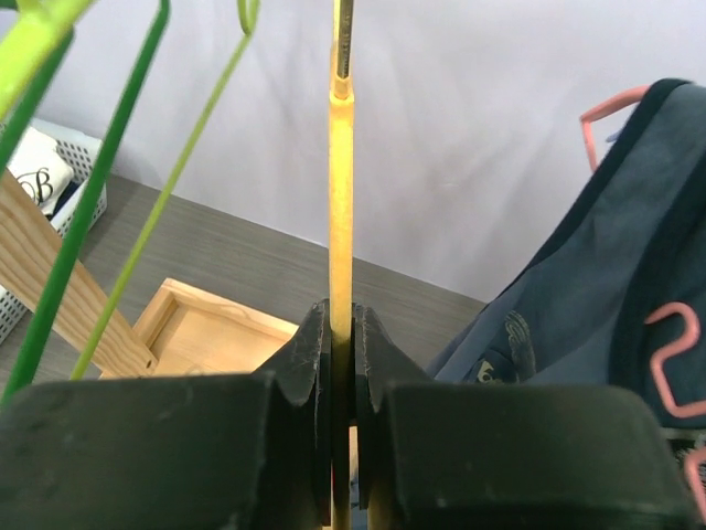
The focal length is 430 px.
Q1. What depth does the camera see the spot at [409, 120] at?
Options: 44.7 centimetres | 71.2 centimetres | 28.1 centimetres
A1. 44.7 centimetres

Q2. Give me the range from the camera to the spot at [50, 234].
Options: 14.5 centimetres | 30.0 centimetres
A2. 30.0 centimetres

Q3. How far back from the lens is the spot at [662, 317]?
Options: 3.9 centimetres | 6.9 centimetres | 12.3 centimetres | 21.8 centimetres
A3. 21.8 centimetres

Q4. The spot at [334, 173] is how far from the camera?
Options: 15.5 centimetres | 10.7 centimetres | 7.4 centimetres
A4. 10.7 centimetres

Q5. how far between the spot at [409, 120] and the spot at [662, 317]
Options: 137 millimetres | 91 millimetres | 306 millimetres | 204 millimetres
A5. 306 millimetres

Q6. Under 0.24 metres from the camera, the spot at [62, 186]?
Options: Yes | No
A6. No

